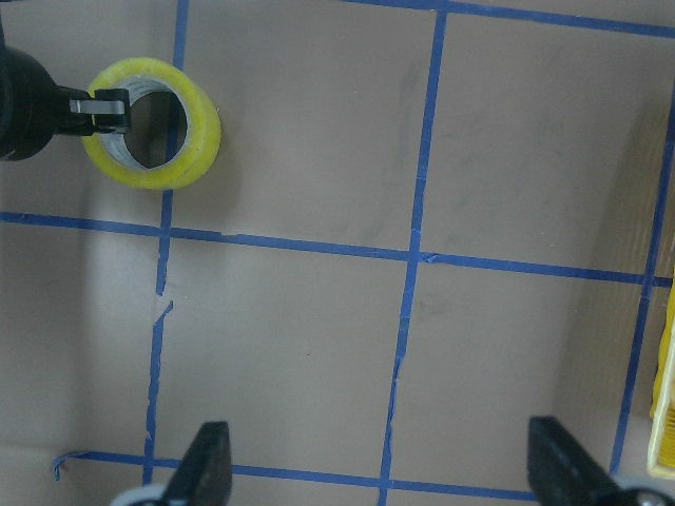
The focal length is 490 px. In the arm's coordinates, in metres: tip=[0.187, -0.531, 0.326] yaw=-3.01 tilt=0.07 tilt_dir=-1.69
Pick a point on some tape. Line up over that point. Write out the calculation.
Tape: pixel (143, 76)
Spot straight below the gripper: (349, 300)
Gap right in the image ≈ -0.173 m
Gap up in the image ≈ 0.207 m
Image right, in the arm's axes = (cos(yaw), sin(yaw)) = (cos(-3.01), sin(-3.01)) = (-0.991, -0.131)
Image up, in the arm's axes = (-sin(yaw), cos(yaw)) = (0.131, -0.991)
Move = gap right · image right + gap up · image up = -0.173 · (-0.991, -0.131) + 0.207 · (0.131, -0.991) = (0.199, -0.182) m
Goal = tip + move = (0.187, -0.531) + (0.199, -0.182) = (0.386, -0.713) m
Distance to move = √(0.199² + (-0.182)²) = 0.270 m
Lined up to begin with (within 0.02 m)? 0.270 ≥ 0.02, so no
